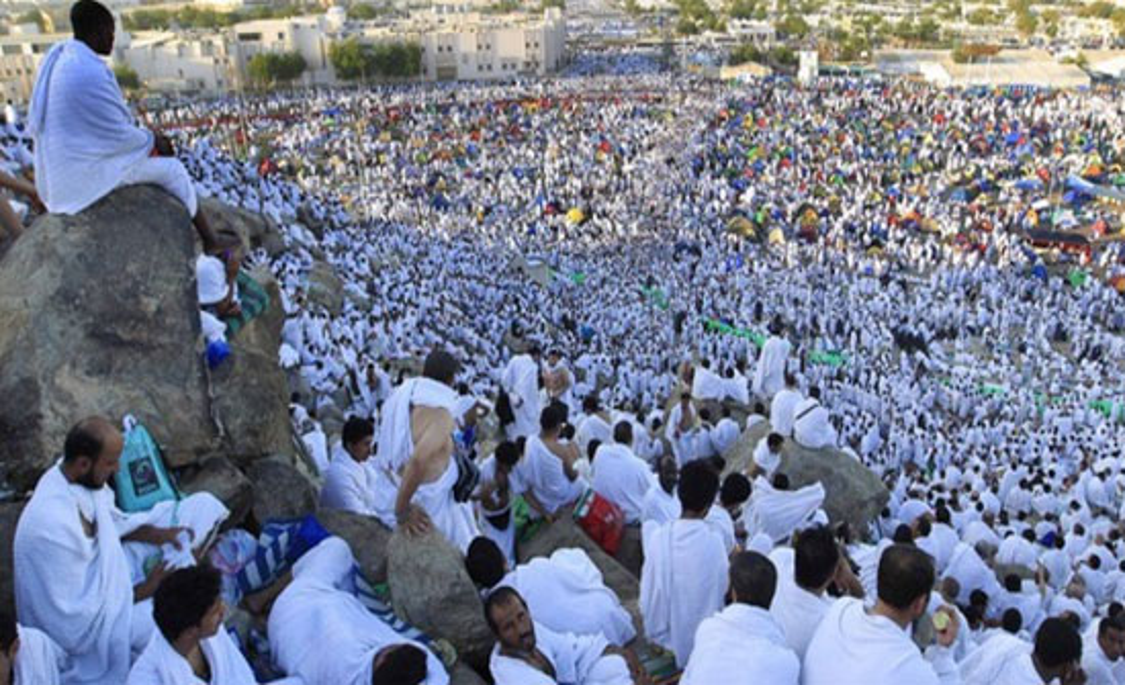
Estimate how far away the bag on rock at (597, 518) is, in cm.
491.8
